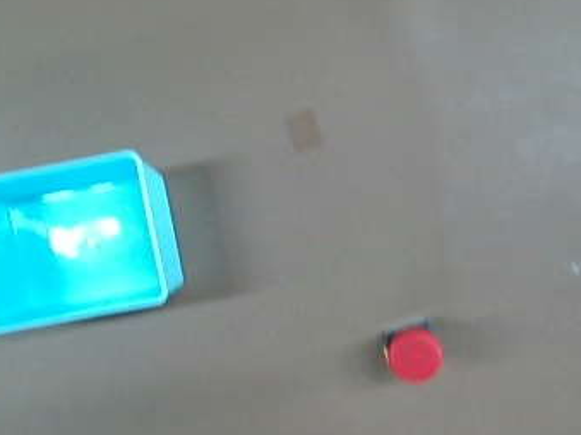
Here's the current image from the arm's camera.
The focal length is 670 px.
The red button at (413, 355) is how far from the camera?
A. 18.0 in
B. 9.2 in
A
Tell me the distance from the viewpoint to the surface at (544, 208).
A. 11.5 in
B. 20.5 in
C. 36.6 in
B
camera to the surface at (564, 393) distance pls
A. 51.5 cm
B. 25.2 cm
A
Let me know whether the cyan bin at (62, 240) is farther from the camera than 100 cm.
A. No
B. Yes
A
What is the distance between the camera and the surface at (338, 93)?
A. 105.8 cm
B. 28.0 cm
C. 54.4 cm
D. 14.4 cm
C
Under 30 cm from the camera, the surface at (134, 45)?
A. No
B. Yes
A
